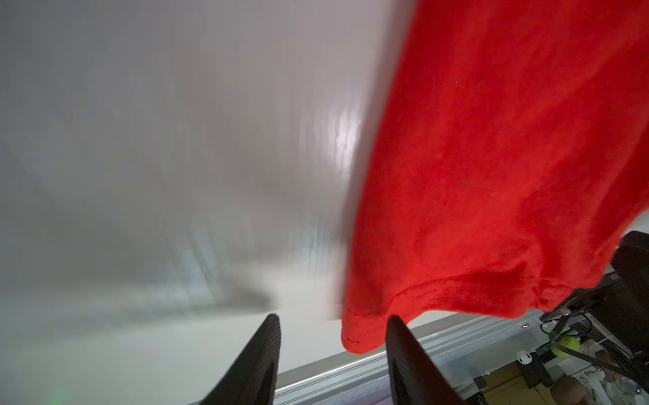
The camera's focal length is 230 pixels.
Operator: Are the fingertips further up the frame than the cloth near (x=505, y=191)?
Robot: no
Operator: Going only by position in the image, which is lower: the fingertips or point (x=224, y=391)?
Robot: point (x=224, y=391)
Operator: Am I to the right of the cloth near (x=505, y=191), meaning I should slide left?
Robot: no
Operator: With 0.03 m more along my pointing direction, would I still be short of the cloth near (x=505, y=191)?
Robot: no
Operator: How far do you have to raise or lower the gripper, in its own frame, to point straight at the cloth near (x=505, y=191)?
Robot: up: 0.051 m
